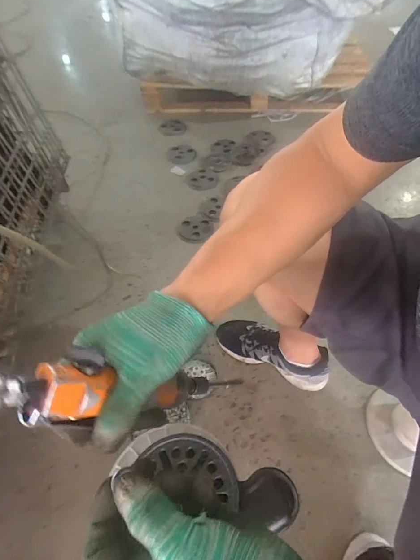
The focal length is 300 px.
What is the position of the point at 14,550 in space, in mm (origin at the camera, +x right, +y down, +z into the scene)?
(-359, 500, 549)

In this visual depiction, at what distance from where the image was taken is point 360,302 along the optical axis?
0.40m

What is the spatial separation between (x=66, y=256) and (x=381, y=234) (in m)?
0.91

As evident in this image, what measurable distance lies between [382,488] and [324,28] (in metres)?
1.47

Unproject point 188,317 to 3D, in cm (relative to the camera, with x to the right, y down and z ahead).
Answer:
(-1.7, 3.2, 24.7)

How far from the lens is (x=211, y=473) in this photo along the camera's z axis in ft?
1.17

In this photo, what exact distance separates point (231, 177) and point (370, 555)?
111.4 cm

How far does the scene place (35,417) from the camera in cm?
19.6

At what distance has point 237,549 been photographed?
160 millimetres

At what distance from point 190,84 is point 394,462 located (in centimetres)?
148.3

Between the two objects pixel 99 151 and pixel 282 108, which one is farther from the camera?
pixel 282 108

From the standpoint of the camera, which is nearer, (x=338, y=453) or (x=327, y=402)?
(x=338, y=453)

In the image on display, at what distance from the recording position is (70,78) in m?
1.68

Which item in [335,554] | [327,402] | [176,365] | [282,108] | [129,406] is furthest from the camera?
[282,108]

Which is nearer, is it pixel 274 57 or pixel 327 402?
pixel 327 402

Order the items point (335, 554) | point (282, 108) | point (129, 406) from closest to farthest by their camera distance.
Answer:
point (129, 406) < point (335, 554) < point (282, 108)

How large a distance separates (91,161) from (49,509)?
3.730 feet

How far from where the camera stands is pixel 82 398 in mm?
211

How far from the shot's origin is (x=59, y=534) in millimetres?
565

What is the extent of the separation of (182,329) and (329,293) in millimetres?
249

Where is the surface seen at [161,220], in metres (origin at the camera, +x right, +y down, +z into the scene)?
(-0.166, -0.204, 1.086)

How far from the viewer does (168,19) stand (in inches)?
44.35

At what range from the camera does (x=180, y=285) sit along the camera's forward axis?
0.26 m
